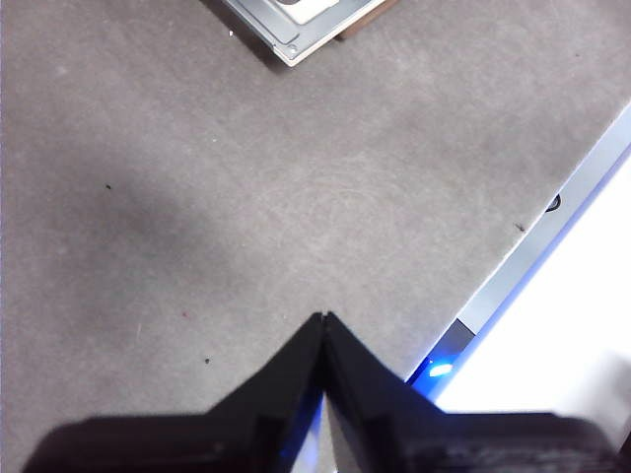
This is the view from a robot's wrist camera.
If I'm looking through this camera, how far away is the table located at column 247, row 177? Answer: ~352 mm
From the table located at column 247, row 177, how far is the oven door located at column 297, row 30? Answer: ~121 mm
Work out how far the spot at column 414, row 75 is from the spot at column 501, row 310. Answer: ~221 mm
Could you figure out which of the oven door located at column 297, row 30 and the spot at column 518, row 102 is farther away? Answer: The spot at column 518, row 102
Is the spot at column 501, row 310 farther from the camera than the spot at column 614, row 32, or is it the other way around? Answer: The spot at column 614, row 32
